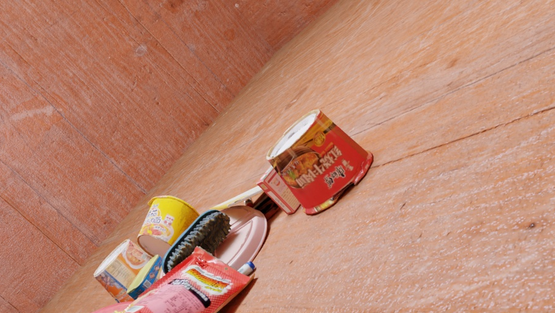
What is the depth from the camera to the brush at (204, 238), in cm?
95.4
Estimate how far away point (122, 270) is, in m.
1.297
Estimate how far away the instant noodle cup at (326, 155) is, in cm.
86.3
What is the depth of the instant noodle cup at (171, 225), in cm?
132.4
